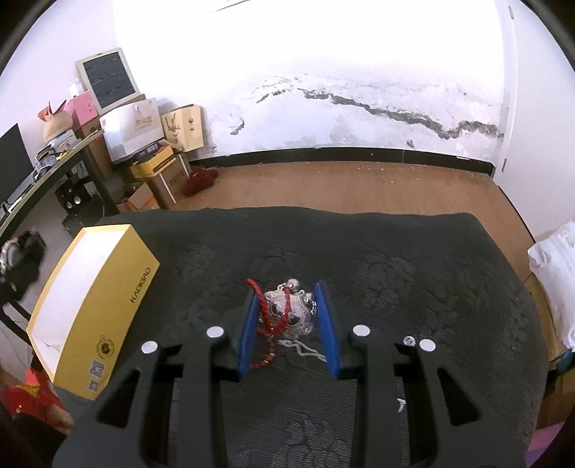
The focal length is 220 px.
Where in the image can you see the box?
[90,306]

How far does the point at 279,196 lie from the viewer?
128.7 cm

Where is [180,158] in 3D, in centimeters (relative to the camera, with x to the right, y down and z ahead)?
(-79.5, -56.9, 141.0)

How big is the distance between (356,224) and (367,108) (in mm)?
1194

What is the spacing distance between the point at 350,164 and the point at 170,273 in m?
1.37

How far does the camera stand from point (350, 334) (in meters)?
0.08

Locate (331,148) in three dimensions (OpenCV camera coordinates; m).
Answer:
(0.300, -0.610, 1.434)

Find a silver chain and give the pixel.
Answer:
(307, 351)

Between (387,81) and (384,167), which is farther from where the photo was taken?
(384,167)

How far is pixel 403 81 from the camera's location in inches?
38.42

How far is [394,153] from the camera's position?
1.33m

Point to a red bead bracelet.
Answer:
(262,358)

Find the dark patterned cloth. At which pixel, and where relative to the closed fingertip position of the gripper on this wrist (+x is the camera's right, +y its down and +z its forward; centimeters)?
(395,270), offset (15.7, 1.5, 16.8)

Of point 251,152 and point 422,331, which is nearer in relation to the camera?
point 422,331

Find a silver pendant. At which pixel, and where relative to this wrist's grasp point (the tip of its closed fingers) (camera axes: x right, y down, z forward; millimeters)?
(293, 313), offset (1, 6, -12)

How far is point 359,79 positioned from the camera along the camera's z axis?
1054 millimetres

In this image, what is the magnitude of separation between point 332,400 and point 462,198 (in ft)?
4.56

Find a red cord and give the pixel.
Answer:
(264, 306)

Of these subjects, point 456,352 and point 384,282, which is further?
point 384,282

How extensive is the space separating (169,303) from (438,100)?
5.473ft

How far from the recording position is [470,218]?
13.36 inches

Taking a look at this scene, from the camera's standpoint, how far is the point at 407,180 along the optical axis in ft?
4.00

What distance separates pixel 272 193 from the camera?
1.33m
